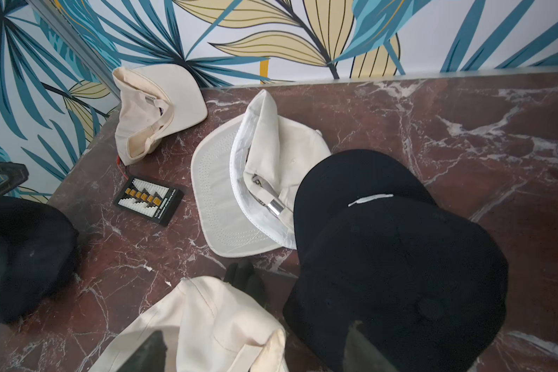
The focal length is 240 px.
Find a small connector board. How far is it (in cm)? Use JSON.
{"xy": [147, 198], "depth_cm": 44.0}
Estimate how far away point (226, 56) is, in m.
0.521
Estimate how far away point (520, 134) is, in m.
0.288
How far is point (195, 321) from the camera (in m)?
0.248
